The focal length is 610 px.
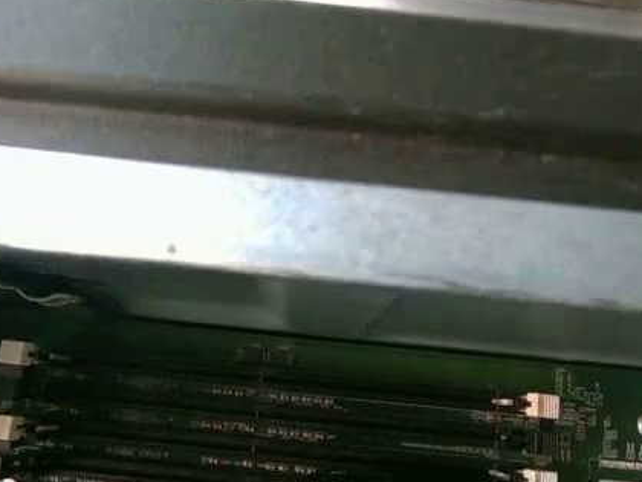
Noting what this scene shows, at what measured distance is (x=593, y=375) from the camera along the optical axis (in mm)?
184

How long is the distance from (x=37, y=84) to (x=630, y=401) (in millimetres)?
192

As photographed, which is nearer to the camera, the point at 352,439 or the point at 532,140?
the point at 532,140

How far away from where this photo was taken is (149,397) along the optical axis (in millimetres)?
178

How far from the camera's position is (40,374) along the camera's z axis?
0.562 ft

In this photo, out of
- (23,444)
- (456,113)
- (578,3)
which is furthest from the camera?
(578,3)

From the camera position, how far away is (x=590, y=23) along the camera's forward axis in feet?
0.79

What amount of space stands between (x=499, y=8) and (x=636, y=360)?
0.466 ft

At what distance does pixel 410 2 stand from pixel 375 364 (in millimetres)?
144

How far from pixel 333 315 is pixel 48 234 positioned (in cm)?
11.4

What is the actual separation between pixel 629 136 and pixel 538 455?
6.16 inches

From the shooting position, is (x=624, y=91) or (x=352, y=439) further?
(x=352, y=439)

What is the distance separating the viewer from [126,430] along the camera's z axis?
176 millimetres

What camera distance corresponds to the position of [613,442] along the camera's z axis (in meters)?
0.18

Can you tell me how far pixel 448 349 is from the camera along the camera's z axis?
0.18 metres

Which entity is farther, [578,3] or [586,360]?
[578,3]

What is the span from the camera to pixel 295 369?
18.1 cm

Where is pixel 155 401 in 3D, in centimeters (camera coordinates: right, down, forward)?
(-4.9, 4.8, 17.8)

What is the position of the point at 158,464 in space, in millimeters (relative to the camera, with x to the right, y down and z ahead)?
(-48, 65, 174)

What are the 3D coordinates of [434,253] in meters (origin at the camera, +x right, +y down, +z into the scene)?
(0.007, 0.001, 0.039)

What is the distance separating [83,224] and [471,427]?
6.32 inches

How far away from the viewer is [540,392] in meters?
0.18

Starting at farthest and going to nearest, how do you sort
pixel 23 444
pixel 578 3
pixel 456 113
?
pixel 578 3
pixel 23 444
pixel 456 113
